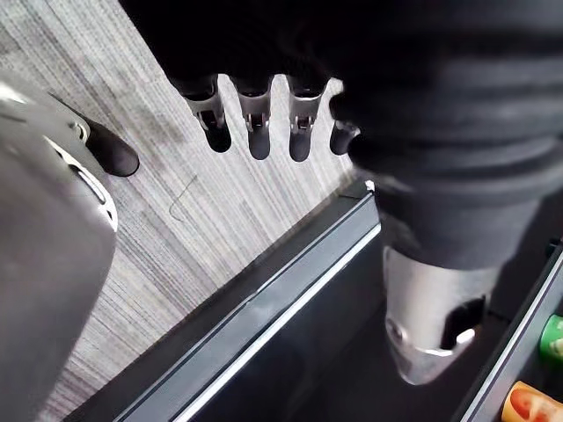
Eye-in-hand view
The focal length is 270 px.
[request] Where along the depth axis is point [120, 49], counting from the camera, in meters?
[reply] 0.484
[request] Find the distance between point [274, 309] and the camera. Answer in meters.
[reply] 0.601
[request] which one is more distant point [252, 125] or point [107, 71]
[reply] point [107, 71]
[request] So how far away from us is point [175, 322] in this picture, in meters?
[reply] 0.620
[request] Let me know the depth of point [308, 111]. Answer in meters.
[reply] 0.153
